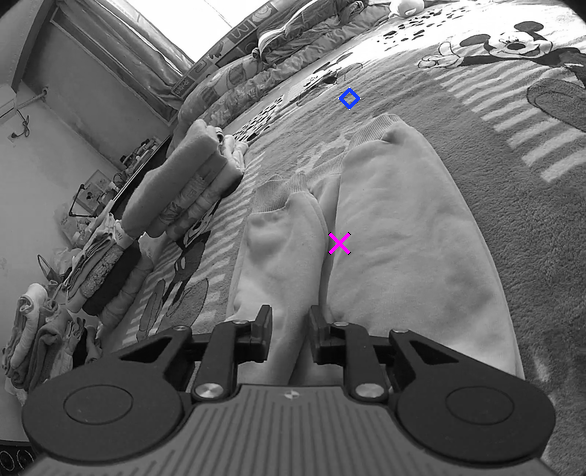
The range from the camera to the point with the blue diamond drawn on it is 374 millimetres.
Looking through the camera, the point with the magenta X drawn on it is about 181 millimetres away.
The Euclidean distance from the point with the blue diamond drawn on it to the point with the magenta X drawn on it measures 305 millimetres.
